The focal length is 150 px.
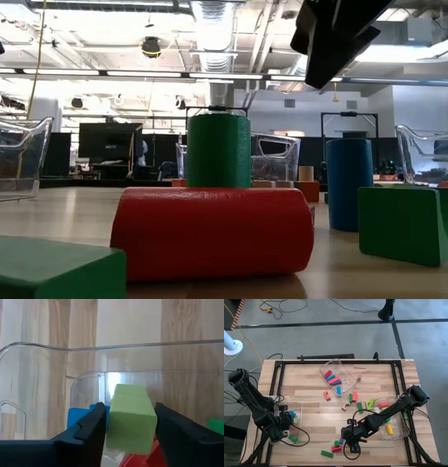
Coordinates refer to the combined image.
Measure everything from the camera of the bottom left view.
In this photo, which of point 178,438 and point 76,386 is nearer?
point 178,438

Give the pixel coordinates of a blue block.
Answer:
[77,419]

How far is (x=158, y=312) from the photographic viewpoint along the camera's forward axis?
0.622ft

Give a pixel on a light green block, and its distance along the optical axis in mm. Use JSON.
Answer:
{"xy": [131, 417], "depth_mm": 87}

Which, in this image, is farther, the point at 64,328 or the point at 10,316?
the point at 10,316

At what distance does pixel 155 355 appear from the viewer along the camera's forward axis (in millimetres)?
188

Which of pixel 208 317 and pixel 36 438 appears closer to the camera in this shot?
pixel 208 317

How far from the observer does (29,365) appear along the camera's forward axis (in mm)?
236

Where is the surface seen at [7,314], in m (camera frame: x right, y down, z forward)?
(-0.173, -0.114, 0.252)

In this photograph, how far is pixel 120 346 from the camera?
20.0cm

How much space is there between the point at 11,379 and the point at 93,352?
5.66 inches

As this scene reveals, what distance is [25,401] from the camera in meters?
0.23

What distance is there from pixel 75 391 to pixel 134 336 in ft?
0.36

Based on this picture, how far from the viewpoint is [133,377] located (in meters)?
0.19

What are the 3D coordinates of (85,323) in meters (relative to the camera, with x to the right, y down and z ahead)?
(-0.037, -0.084, 0.215)

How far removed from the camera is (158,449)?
119 millimetres

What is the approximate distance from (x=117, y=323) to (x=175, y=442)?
17.1 cm

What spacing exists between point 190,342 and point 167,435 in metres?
0.14

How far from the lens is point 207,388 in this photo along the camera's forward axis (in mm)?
170
